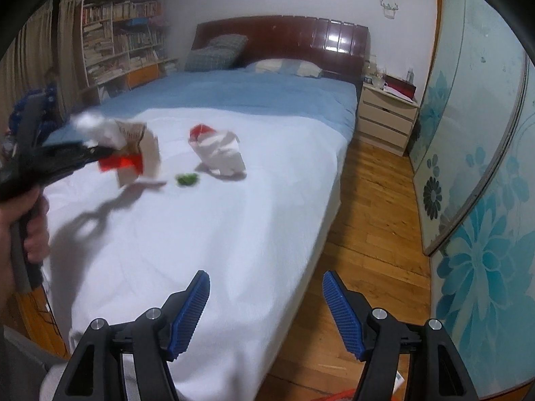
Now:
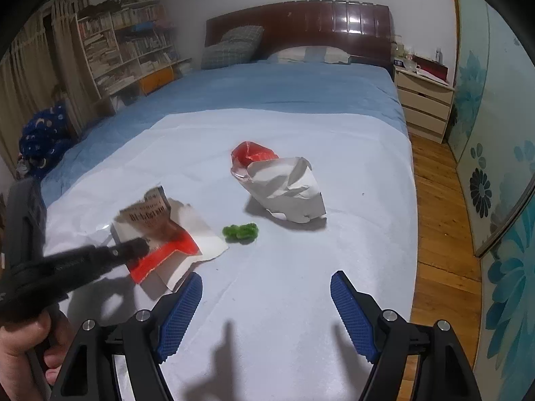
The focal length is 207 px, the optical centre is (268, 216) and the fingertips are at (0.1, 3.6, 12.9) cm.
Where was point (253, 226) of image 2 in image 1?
[196, 175]
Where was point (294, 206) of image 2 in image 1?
[223, 163]
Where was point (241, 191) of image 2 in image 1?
[196, 159]
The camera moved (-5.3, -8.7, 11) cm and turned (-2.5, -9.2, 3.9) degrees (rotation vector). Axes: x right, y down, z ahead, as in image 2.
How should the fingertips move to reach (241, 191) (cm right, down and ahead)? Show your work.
Match in image 1: (196, 159)
Lens distortion: too large to triangulate
Depth by eye: about 27.9 cm
Right of the camera = (x - centre x) * depth / focal length = (241 - 268) * 27.9 / 207 = -3.6 cm
Down from the camera = (y - centre y) * depth / focal length = (191 - 216) * 27.9 / 207 = -3.4 cm
Offset = (right, down, depth) - fingertips = (-3.6, -3.4, 27.9) - (0.1, 3.6, 12.9) = (-3.7, -7.0, 15.0) cm
Between the fingers? no
